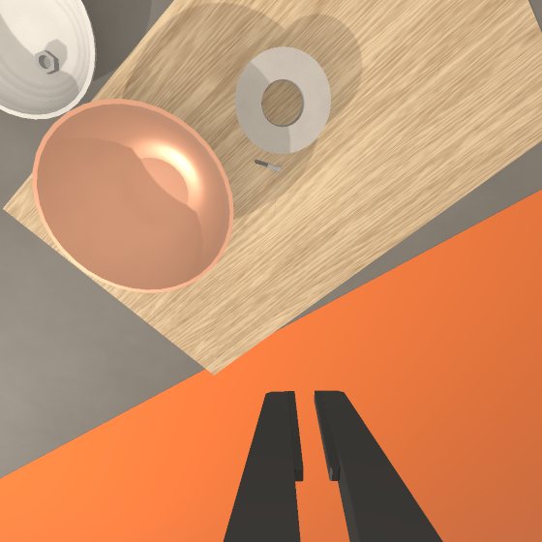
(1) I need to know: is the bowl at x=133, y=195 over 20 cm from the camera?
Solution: yep
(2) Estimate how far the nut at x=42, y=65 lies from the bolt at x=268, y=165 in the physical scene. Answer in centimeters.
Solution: 18.0 cm
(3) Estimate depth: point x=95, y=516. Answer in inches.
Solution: 68.6 in
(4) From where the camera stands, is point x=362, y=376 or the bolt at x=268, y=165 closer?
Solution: the bolt at x=268, y=165
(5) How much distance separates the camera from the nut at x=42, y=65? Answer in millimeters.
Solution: 249 mm
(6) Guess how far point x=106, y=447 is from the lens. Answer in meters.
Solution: 1.508 m
